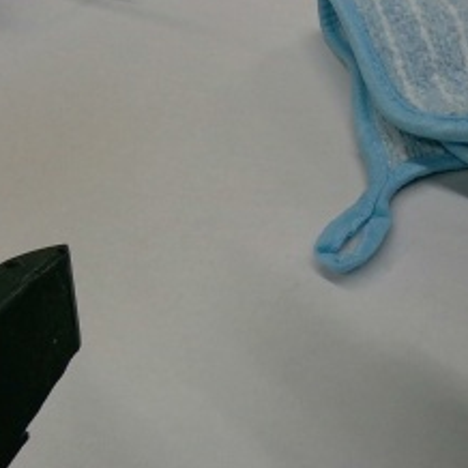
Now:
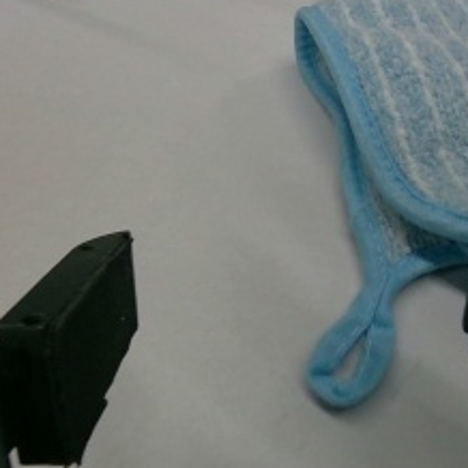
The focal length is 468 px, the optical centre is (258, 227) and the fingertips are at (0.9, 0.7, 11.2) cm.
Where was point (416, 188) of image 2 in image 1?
[409, 103]
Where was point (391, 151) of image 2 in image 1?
[390, 78]
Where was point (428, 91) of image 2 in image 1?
[424, 29]
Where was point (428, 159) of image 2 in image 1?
[422, 83]
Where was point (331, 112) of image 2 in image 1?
[346, 61]
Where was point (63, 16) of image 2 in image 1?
[128, 15]
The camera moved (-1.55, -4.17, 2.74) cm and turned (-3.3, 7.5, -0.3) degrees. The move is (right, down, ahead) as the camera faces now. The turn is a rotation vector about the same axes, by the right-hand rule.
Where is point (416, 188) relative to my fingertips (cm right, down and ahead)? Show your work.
In image 1: (409, 103)
Lens distortion: small
Without the rotation = (409, 103) rotated by (3.3, -7.5, 0.3) degrees = (346, 79)
Parallax in y = 79 − 188 = -109 px
Pixels from centre = 79 − 227 = -148 px
Depth = (focal length × move down − pixels from centre × move ahead) / parallax = (468 × (-4.17) − (-148) × 2.74) / (-109) = (-1951.56 − (-405.52)) / (-109) = -1546.04 / (-109) = 14.2 cm
Right of the camera = (x − centre x) × depth / focal length = (416 − 258) × 14.2 / 468 = 4.8 cm
Down from the camera = (y − centre y) × depth / focal length = (188 − 227) × 14.2 / 468 = -1.2 cm
Offset = (right, down, depth) − fingertips = (4.8, -1.2, 14.2) − (0.9, 0.7, 11.2) = (3.9, -1.9, 3.0) cm
Would the fingertips close on that exact spot? no
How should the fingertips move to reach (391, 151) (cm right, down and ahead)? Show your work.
In image 1: (390, 78)
Lens distortion: small
Without the rotation = (390, 78) rotated by (3.3, -7.5, 0.3) degrees = (329, 53)
Parallax in y = 53 − 151 = -98 px
Pixels from centre = 53 − 227 = -174 px
Depth = (focal length × move down − pixels from centre × move ahead) / parallax = (468 × (-4.17) − (-174) × 2.74) / (-98) = (-1951.56 − (-476.76)) / (-98) = -1474.8 / (-98) = 15.0 cm
Right of the camera = (x − centre x) × depth / focal length = (391 − 258) × 15.0 / 468 = 4.3 cm
Down from the camera = (y − centre y) × depth / focal length = (151 − 227) × 15.0 / 468 = -2.4 cm
Offset = (right, down, depth) − fingertips = (4.3, -2.4, 15.0) − (0.9, 0.7, 11.2) = (3.4, -3.1, 3.8) cm
Would the fingertips close on that exact spot? no
